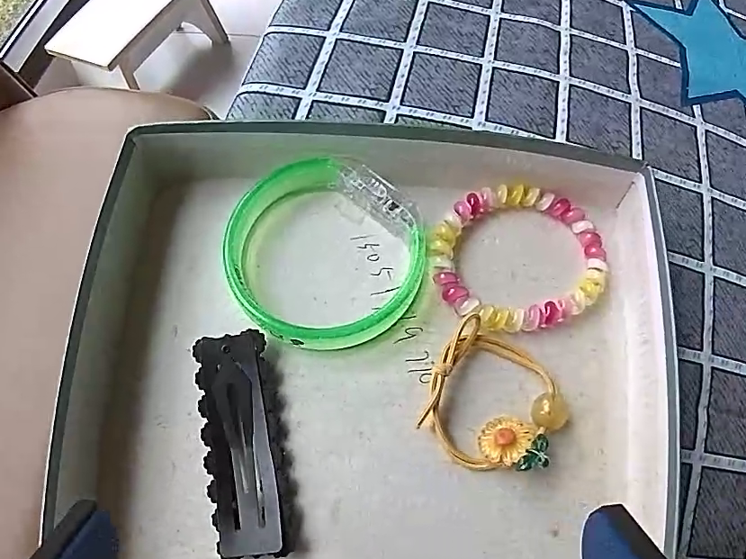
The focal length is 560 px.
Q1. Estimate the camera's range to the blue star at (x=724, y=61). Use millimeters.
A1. 244 millimeters

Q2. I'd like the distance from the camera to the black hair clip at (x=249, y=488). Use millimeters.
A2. 184 millimeters

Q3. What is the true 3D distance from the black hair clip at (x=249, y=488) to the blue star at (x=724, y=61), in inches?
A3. 13.6 inches

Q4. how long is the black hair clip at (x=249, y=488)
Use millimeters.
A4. 78 millimeters

